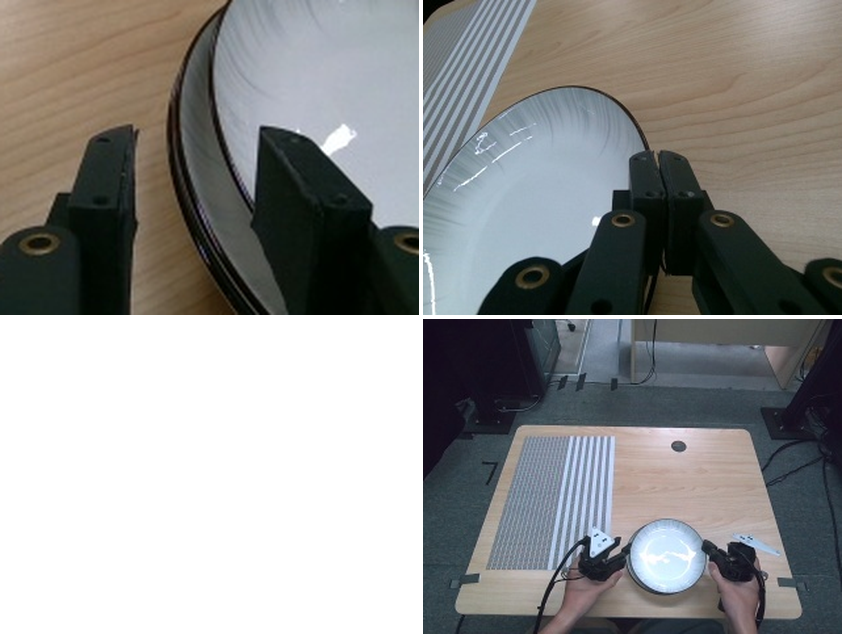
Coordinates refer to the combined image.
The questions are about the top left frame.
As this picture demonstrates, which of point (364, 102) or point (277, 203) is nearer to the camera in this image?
point (277, 203)

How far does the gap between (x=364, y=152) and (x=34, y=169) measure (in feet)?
0.40

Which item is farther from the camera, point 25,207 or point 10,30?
point 10,30

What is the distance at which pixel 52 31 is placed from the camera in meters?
0.20

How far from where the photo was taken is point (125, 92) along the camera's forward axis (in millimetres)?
196

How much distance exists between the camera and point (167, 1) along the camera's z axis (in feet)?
0.78

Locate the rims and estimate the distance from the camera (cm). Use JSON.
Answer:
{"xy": [207, 196], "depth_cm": 11.1}

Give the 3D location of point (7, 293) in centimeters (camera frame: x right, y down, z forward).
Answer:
(-2.5, 1.7, 5.8)

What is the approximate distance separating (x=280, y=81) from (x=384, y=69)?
51 millimetres

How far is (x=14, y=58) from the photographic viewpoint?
0.19 meters

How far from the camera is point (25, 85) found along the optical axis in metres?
0.18

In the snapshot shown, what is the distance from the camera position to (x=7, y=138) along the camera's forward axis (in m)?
0.17

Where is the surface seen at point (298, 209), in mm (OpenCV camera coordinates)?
(14, 8, 81)

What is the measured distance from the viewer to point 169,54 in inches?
8.46

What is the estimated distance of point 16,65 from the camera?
0.19 m

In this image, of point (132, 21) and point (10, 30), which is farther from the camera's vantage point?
point (132, 21)

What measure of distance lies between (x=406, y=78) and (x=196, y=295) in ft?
0.42

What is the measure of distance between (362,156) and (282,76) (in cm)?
4.2
